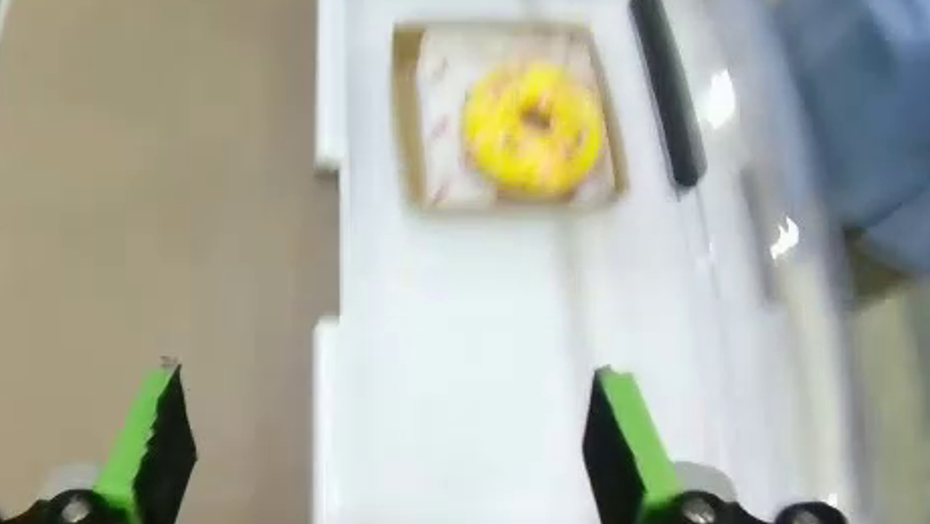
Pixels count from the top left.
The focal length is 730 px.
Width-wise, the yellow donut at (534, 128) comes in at 9.2 cm.
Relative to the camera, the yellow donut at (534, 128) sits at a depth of 46.0 cm.
